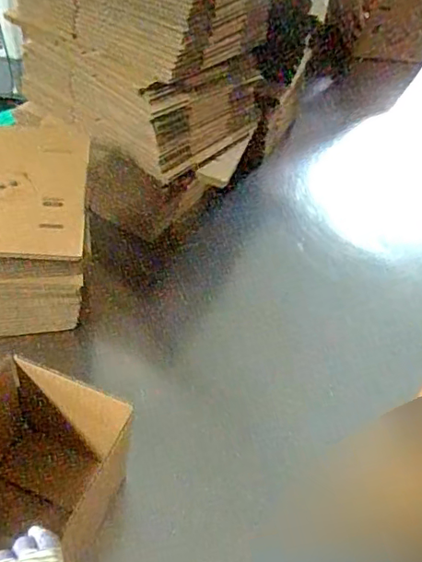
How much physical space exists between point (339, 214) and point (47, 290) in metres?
1.808

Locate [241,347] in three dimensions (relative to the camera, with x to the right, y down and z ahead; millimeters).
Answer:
(70, 167, 1331)

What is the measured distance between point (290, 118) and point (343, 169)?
0.799 m

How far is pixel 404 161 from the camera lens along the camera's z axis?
2.296 m

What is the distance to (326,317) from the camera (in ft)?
4.250

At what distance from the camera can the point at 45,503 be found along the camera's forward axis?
2.349 ft

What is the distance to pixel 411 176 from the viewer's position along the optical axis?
2305 millimetres

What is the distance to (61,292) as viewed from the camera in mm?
829

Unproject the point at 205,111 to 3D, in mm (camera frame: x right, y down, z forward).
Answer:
(-16, -316, 1031)

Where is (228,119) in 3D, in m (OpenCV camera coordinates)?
(0.030, -0.320, 1.099)

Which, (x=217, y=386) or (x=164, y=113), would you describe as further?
(x=217, y=386)

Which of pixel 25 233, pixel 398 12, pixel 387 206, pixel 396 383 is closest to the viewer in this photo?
pixel 25 233

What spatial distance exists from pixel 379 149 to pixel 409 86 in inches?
10.20

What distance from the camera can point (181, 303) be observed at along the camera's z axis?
132.8 centimetres

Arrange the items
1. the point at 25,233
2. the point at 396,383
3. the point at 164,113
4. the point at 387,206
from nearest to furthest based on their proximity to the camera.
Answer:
the point at 25,233
the point at 164,113
the point at 396,383
the point at 387,206

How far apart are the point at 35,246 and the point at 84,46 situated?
0.548 metres

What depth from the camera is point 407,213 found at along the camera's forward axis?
235.6 centimetres

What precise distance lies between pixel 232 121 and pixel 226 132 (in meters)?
0.028

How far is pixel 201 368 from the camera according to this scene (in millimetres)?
1337

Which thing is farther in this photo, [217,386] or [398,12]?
[398,12]

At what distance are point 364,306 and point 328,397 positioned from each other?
0.228 m

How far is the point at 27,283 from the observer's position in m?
0.794
